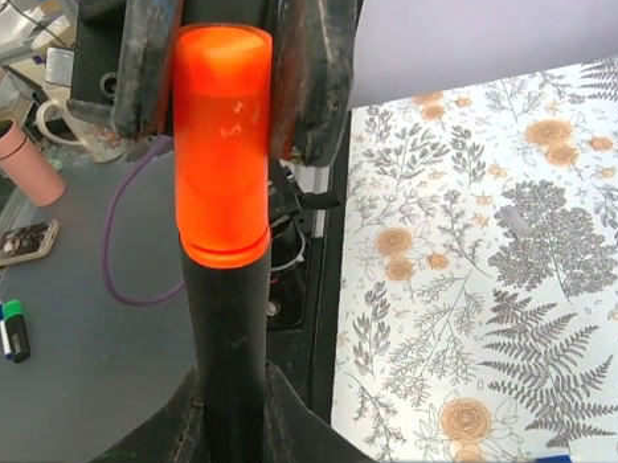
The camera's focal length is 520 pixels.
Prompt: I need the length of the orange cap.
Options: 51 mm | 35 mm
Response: 35 mm

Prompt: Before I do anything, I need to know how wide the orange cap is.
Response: 14 mm.

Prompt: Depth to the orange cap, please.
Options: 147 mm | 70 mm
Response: 70 mm

